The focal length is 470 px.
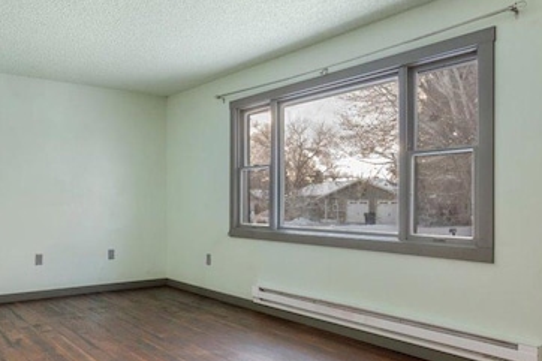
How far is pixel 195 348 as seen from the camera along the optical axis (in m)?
3.45

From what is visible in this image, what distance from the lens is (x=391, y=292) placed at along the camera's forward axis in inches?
142

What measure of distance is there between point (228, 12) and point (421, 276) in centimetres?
233

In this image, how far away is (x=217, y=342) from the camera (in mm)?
3622

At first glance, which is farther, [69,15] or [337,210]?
[337,210]

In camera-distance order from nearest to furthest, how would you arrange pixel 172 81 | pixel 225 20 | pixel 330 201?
pixel 225 20 < pixel 330 201 < pixel 172 81

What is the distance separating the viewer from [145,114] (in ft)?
19.6

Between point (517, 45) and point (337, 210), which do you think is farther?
point (337, 210)

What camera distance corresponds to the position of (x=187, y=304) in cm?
491

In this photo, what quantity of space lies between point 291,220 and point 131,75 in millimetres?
2382

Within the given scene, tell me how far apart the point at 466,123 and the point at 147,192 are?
12.8 ft

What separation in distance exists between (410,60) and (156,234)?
12.5 ft

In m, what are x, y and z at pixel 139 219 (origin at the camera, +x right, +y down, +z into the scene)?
(-1.69, 0.50, 5.85)

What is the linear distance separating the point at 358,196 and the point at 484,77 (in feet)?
4.30

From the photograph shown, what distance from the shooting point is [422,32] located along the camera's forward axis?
11.5 ft

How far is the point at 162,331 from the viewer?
3853 mm

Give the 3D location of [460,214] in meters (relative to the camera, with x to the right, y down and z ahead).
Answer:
(1.24, 0.23, 3.36)

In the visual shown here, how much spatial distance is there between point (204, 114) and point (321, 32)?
6.58 ft

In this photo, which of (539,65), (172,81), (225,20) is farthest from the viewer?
(172,81)

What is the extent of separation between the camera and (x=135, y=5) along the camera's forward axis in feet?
10.6

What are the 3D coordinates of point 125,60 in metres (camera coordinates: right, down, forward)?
(-1.45, -1.19, 4.51)

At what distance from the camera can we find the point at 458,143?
11.1ft

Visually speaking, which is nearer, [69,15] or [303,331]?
[69,15]
